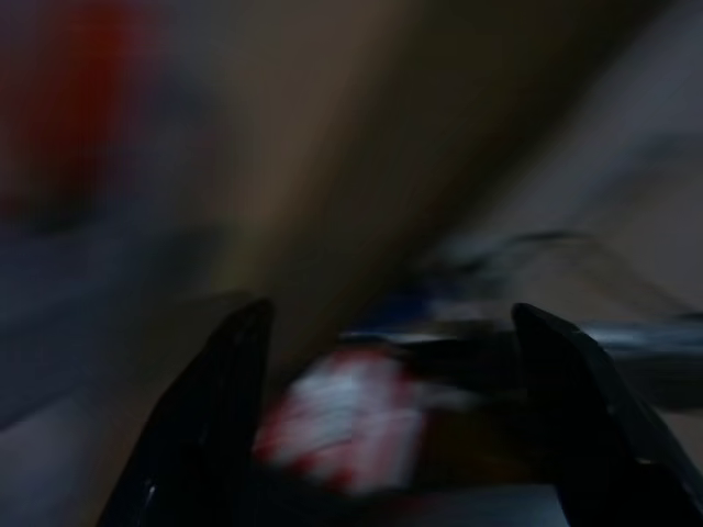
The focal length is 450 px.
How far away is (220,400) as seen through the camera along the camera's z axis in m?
0.074

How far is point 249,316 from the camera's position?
0.324 feet

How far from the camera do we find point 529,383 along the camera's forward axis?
10.4 centimetres

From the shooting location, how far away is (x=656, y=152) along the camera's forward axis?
0.841 m

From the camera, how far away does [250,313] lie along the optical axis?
3.94 inches

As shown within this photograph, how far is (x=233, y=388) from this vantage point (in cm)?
8.0

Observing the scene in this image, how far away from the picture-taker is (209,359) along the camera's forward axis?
0.082m

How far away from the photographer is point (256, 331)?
9.7cm
